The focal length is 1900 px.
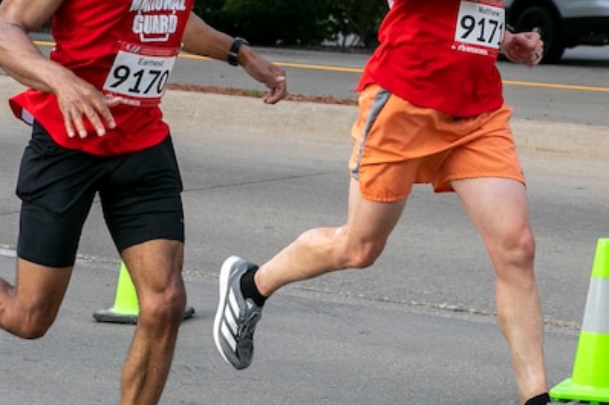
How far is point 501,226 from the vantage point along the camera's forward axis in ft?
18.7

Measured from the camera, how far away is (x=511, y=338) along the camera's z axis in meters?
5.63

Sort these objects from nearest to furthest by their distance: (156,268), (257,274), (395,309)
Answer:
(156,268)
(257,274)
(395,309)

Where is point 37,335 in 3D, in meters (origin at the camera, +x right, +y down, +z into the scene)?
(-0.76, 0.38, 5.40)

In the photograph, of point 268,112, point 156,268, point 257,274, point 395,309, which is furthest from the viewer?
point 268,112

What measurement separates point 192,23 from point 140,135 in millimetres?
659

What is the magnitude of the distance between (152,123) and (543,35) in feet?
50.1

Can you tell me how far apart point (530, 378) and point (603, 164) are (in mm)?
7022

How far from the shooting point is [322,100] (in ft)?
48.0

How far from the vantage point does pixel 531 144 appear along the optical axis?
12.9 metres

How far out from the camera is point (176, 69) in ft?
55.5

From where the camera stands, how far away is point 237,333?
6091 mm

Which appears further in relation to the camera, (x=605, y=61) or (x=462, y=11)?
(x=605, y=61)

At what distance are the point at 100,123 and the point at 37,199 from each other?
511 mm

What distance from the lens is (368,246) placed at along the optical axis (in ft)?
19.8

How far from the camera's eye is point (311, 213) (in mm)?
10165

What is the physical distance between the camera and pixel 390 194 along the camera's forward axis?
5.95 meters

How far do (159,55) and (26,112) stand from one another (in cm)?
42

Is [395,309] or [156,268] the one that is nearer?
[156,268]

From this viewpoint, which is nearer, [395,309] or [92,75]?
[92,75]

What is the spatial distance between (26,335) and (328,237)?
3.83ft

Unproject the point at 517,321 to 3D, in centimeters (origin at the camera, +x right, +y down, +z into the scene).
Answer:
(63, 35, 562)

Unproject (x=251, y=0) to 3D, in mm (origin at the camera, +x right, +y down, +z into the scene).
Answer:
(-541, -2071, 19454)
